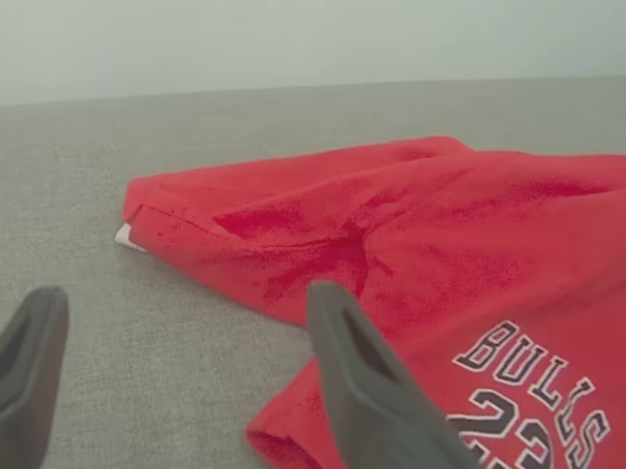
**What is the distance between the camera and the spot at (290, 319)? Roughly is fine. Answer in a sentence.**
I'd estimate 26 centimeters.

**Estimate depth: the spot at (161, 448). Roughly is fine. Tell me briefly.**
21 centimeters or so.

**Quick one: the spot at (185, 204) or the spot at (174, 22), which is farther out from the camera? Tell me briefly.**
Looks like the spot at (174, 22).

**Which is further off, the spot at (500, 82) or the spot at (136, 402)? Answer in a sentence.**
The spot at (500, 82) is further.

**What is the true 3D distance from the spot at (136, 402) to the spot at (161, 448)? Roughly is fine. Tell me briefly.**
Approximately 2 centimeters.

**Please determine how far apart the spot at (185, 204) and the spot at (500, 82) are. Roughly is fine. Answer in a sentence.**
I get 37 centimeters.

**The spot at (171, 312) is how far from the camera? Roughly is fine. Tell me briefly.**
About 26 centimeters from the camera.

